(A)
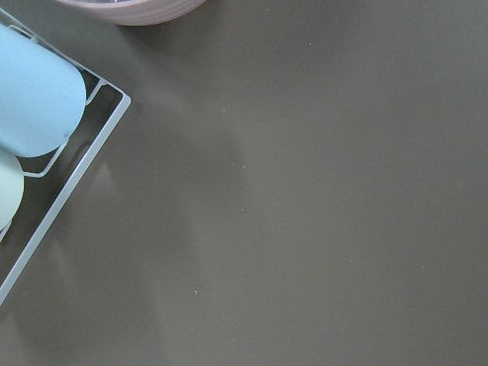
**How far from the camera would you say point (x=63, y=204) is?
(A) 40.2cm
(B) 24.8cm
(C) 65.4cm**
A

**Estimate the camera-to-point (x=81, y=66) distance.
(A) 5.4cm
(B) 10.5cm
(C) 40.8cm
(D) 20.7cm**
C

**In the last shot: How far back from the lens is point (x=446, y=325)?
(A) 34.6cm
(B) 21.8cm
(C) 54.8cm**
A

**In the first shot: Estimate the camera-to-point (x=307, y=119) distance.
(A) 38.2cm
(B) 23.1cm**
A

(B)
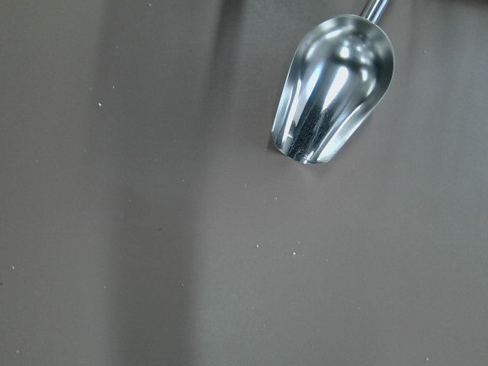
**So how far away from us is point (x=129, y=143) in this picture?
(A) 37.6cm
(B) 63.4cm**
A

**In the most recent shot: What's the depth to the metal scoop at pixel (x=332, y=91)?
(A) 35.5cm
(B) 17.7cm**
A

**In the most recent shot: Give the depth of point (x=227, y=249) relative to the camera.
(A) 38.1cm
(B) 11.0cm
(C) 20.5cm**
A

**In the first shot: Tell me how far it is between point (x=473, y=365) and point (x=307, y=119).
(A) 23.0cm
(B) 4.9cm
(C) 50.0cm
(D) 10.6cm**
A

